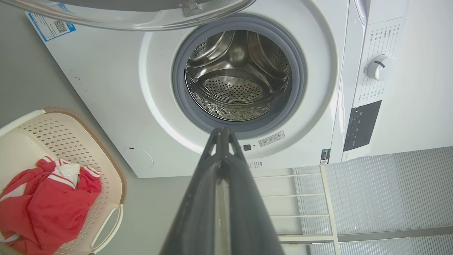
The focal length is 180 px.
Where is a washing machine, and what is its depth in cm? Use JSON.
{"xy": [274, 72], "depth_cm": 77.2}
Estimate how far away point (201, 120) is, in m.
0.532
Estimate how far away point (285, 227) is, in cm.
183.5
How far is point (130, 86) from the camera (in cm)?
46.5
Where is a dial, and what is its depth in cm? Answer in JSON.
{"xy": [381, 66], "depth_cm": 38.0}
